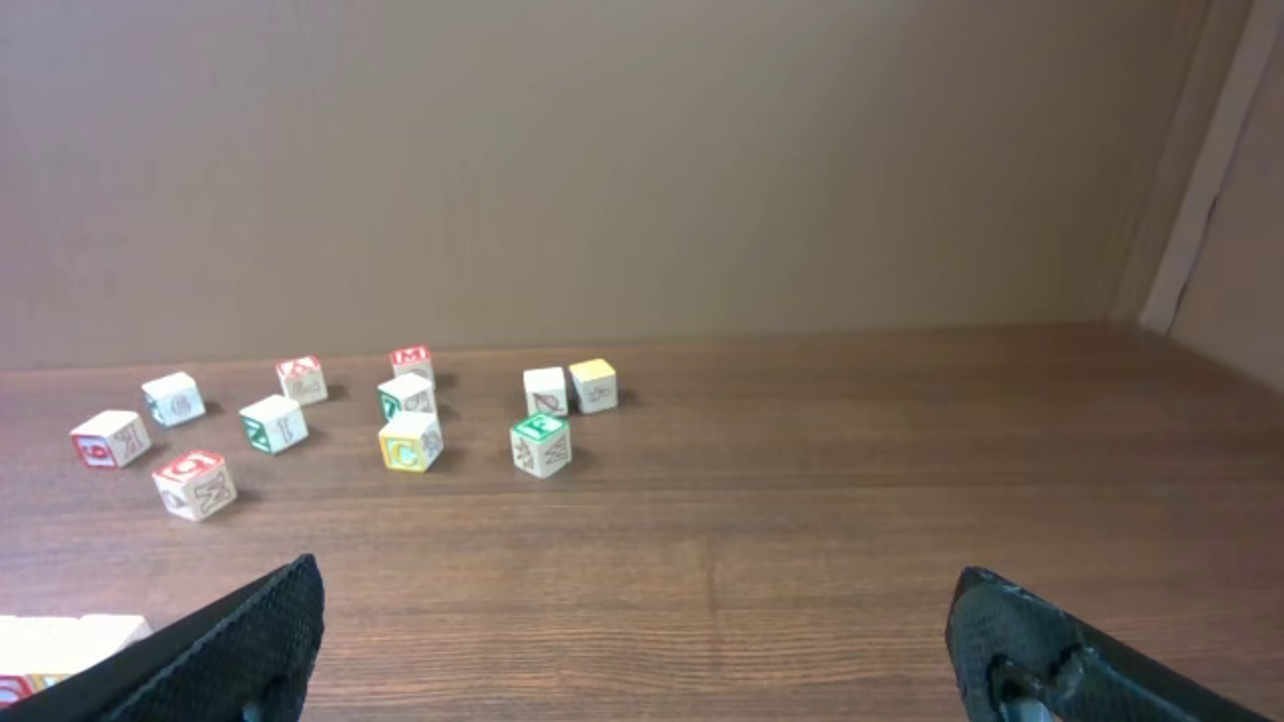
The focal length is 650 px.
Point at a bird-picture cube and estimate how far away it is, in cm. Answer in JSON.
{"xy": [193, 480], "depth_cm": 40.0}
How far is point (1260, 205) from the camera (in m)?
0.54
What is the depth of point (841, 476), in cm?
42.8
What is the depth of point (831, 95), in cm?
55.2
